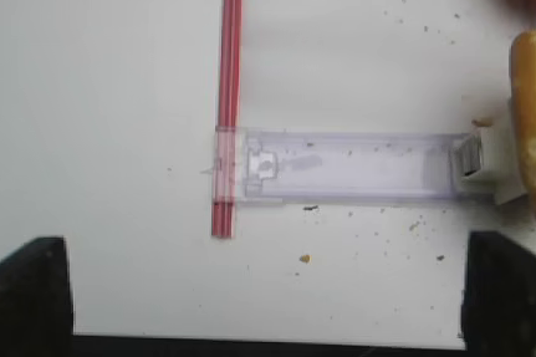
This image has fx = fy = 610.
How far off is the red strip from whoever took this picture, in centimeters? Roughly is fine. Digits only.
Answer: 33
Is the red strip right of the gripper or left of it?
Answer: left
